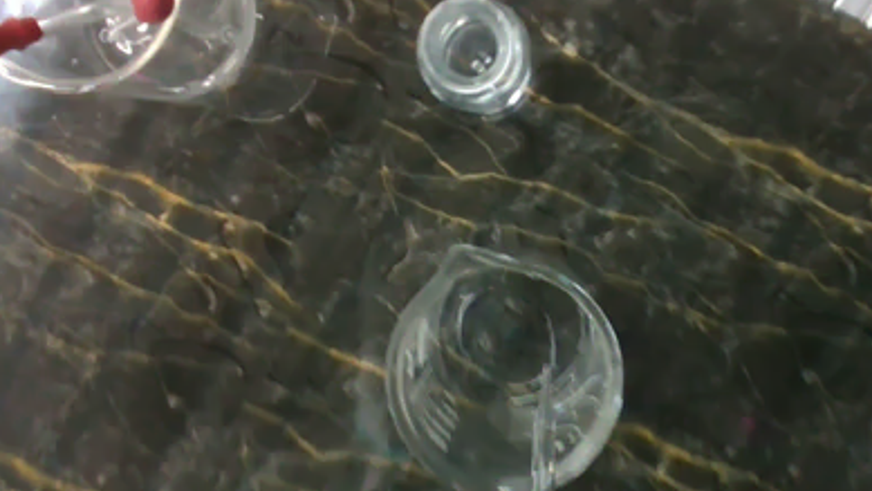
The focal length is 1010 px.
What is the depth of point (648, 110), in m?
0.461
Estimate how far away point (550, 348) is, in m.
0.460
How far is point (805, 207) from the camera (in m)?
0.466
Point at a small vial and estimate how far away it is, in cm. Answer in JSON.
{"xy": [471, 52], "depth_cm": 39.8}
